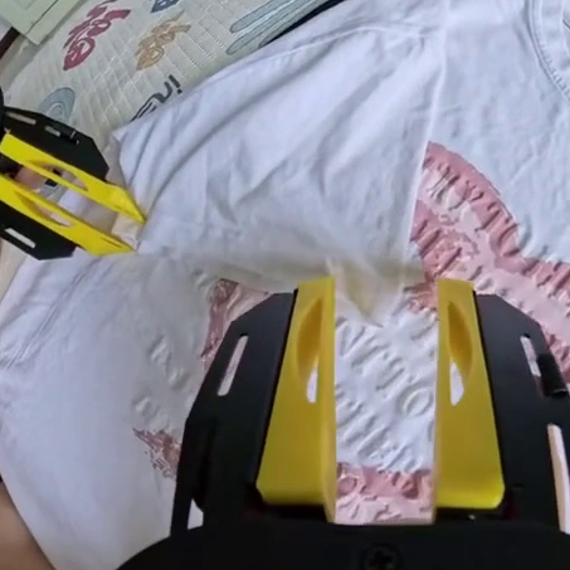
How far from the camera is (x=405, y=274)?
7.72 inches

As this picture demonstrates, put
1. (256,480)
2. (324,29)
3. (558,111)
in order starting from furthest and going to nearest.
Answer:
(324,29) > (558,111) > (256,480)

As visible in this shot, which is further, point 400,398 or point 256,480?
point 400,398

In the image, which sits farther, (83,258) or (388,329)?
(83,258)

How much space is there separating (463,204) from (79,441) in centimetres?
36.6

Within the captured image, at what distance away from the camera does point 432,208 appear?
194mm

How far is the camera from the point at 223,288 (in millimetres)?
246

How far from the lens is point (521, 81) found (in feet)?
0.591

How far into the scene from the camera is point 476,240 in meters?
0.181

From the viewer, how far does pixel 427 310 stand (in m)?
0.188

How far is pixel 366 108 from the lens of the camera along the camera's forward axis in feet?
0.710

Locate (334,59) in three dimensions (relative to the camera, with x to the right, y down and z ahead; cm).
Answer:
(2.8, -16.3, 22.7)

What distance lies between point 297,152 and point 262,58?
9.5cm

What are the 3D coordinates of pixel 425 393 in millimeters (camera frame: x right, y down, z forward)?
(77, 61, 180)

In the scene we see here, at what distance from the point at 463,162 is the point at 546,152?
0.056 m

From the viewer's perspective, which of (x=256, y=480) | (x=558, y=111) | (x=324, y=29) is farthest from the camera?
(x=324, y=29)

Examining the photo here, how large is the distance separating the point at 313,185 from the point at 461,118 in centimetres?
10.6

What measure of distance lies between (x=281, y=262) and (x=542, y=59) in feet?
0.774

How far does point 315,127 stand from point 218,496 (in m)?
0.222

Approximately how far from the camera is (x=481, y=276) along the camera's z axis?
0.177m

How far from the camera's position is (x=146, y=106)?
0.319 m

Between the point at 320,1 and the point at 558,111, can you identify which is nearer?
the point at 558,111

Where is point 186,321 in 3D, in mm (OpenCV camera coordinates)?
(-72, 26, 258)
